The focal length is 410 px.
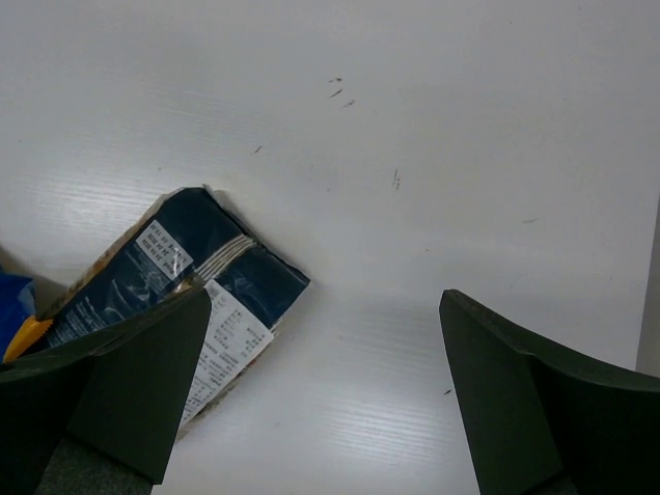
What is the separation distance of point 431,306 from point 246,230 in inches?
6.44

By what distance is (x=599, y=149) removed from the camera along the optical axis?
345 mm

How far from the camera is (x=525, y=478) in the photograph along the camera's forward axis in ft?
0.270

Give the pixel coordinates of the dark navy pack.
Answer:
(180, 283)

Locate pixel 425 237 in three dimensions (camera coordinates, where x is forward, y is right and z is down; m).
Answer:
(0.340, 0.081, -0.009)

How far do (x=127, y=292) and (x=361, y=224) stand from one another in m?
0.181

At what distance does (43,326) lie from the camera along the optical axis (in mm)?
263

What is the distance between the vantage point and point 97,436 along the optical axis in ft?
0.275

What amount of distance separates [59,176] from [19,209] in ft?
0.135

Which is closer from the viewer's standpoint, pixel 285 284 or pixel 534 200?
pixel 285 284

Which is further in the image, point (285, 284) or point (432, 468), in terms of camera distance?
point (432, 468)

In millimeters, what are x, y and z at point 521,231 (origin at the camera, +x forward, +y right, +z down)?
(343, 164, -13)

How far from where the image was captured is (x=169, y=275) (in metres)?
0.275

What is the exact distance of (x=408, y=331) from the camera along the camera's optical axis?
340 millimetres

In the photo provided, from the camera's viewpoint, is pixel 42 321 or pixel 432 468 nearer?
pixel 42 321

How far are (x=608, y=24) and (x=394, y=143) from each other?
8.58 inches

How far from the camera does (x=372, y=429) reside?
33.8 centimetres

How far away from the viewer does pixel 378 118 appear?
340mm
